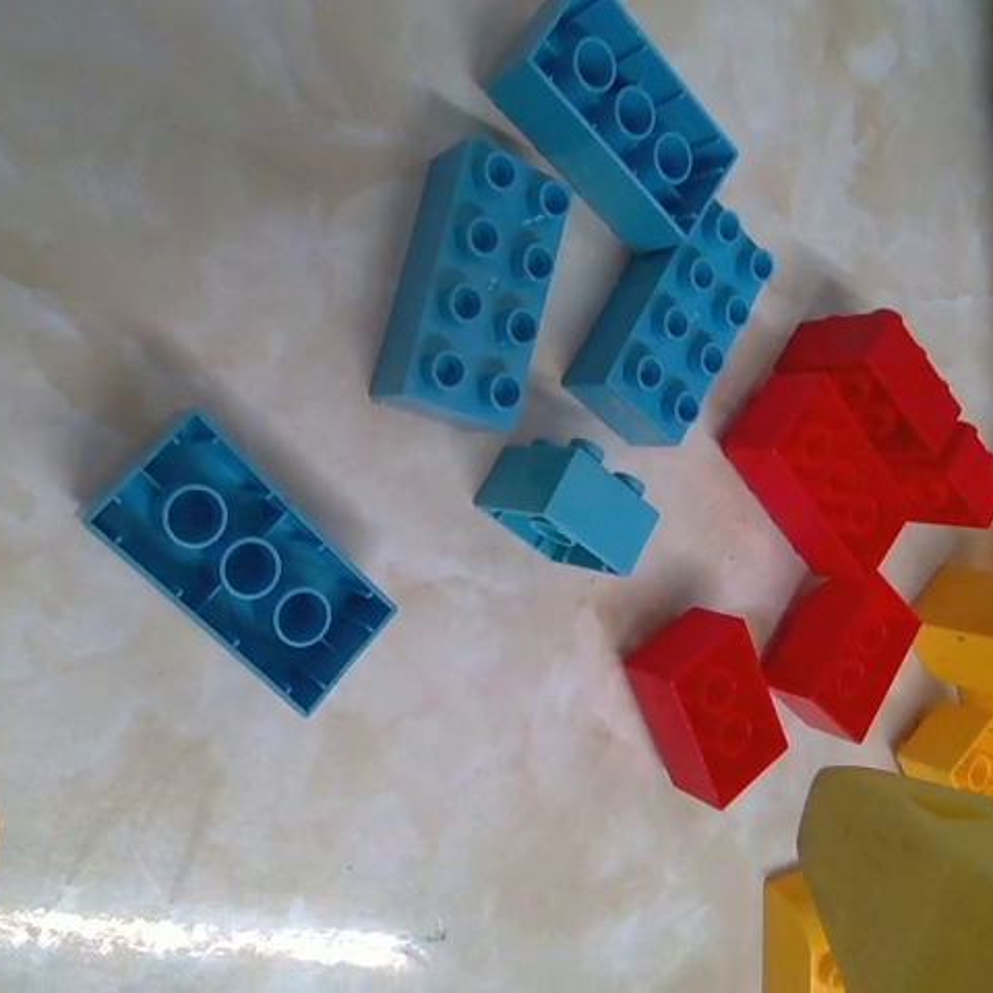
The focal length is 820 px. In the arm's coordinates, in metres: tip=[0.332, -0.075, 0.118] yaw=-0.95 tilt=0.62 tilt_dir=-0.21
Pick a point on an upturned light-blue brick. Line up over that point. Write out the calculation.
Upturned light-blue brick: at (236, 559)
Where the gripper would land: (181, 629)
Gap right in the image ~ 0.008 m
Gap up in the image ~ 0.018 m
Image right, in the arm's axes = (cos(yaw), sin(yaw)) = (cos(-0.95), sin(-0.95)) = (0.582, -0.813)
Image up, in the arm's axes = (-sin(yaw), cos(yaw)) = (0.813, 0.582)
Move = gap right * image right + gap up * image up = 0.008 * (0.582, -0.813) + 0.018 * (0.813, 0.582) = (0.019, 0.004) m
New position = tip + move = (0.332, -0.075) + (0.019, 0.004) = (0.351, -0.071) m
Length of the move = sqrt(0.019**2 + 0.004**2) = 0.019 m
Lined up to begin with (within 0.02 m)? 0.019 < 0.02, so yes
